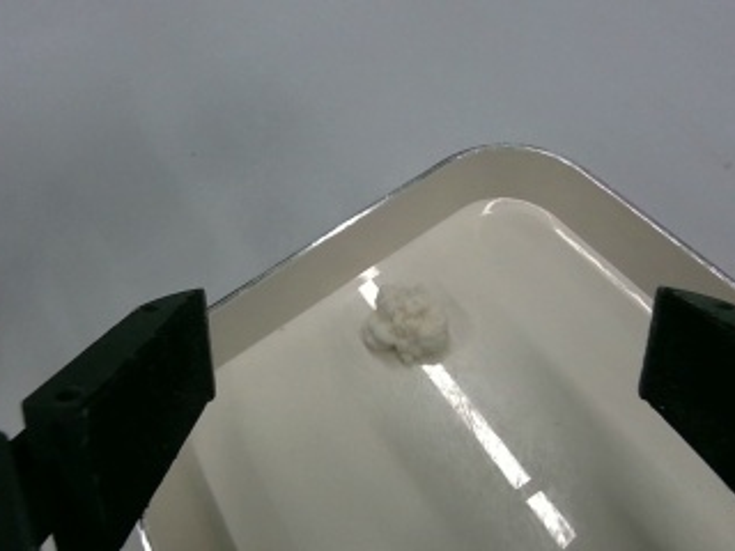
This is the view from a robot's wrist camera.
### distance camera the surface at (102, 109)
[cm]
Around 22.9 cm.

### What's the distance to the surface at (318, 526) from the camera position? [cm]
12.4 cm or so.

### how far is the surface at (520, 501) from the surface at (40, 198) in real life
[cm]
20.9 cm or so.

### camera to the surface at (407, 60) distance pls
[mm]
Its depth is about 214 mm.

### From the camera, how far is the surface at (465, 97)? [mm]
It's 197 mm away.

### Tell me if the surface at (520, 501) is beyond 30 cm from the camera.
no

